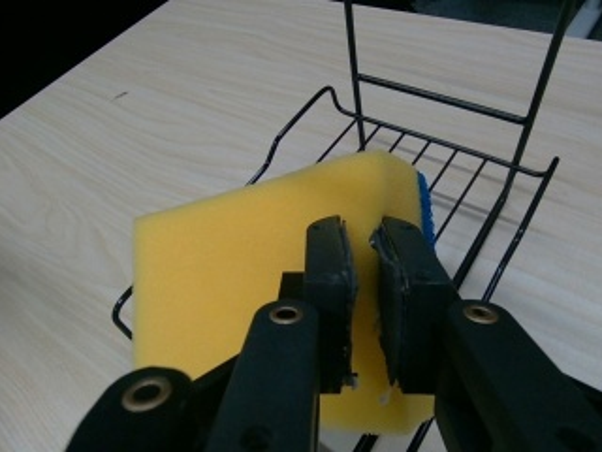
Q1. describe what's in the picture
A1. A black two-fingered gripper is at a yellow sponge with a blue side, over a black wire rack on a light wood-grain table.

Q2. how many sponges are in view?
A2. one

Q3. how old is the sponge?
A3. can't tell from the photo

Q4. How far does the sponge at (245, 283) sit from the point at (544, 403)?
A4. Somewhere around 10.4 cm.

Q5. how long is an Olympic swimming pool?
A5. 50 m

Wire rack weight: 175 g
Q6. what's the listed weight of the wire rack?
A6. 175 g

